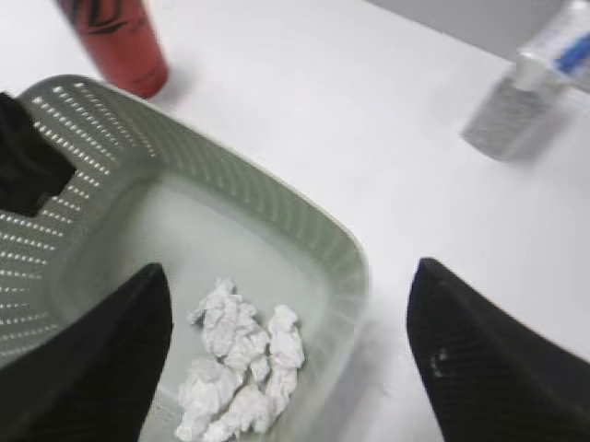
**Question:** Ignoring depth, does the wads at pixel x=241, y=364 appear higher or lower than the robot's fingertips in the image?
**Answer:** The wads at pixel x=241, y=364 is lower in the image.

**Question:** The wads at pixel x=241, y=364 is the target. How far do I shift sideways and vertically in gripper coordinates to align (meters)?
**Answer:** To center the wads at pixel x=241, y=364 on the tool axis, the gripper moves 0.032 m to the left and 0.147 m down.

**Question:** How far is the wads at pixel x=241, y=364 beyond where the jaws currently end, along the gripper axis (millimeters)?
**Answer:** Something like 131 mm.

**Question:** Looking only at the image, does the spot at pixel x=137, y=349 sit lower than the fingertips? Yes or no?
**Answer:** Yes.

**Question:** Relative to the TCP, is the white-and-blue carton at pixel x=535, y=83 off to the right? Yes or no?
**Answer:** yes

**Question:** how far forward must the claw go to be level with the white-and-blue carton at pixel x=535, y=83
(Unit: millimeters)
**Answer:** I'd say 176 mm.

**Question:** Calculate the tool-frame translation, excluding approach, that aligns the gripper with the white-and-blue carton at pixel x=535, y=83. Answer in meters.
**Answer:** Go 0.149 m to the right and 0.026 m up.

